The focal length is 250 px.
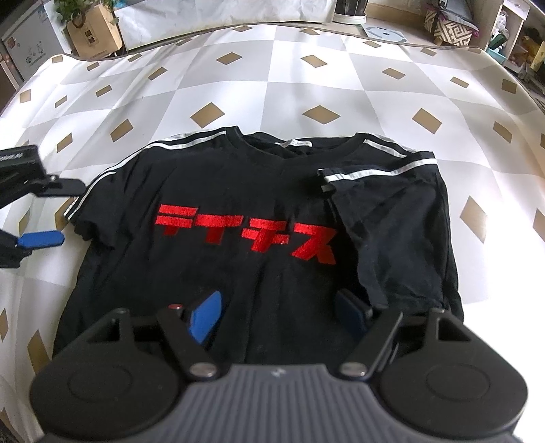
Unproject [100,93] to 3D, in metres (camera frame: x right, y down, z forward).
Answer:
(-0.432, -0.349, 0.426)

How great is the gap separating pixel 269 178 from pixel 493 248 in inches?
10.24

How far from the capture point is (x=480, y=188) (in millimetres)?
246

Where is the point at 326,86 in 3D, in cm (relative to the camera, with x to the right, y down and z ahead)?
(7.9, -25.5, 37.1)

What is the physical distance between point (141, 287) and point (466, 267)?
1.035ft

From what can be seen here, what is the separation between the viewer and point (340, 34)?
0.501 metres

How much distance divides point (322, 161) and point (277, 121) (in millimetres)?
121

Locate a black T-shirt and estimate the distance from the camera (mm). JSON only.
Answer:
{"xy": [266, 190], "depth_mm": 235}

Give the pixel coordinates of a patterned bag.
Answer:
(449, 27)

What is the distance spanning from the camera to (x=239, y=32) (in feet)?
1.524

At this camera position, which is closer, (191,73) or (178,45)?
(191,73)

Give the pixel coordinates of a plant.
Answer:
[65,10]

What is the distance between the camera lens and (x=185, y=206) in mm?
235

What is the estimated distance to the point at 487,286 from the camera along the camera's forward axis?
19.3 centimetres

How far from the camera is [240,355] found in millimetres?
186

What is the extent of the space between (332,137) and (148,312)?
291 mm

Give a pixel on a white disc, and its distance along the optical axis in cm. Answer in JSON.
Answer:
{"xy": [385, 32], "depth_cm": 98.2}

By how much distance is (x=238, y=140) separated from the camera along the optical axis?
27.4 cm

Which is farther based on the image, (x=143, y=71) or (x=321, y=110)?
(x=143, y=71)

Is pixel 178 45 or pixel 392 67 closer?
pixel 392 67

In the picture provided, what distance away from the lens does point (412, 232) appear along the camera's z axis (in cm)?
21.3
